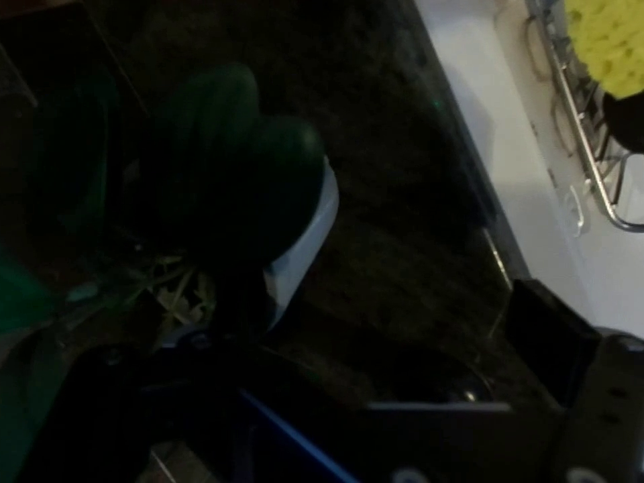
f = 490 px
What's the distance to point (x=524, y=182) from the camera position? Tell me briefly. 20.7 cm, roughly.
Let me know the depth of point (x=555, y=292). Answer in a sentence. Its depth is about 21.9 cm.
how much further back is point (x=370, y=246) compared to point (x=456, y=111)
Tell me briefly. Looks like 3.4 cm.
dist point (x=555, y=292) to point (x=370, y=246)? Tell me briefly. 8.0 cm or so.
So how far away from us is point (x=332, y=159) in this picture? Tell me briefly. Roughly 20.8 cm from the viewpoint.
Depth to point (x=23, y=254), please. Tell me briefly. About 19.4 cm.
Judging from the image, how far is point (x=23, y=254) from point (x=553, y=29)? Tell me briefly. approx 23.9 cm
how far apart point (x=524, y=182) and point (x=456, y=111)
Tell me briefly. Close to 4.5 cm.
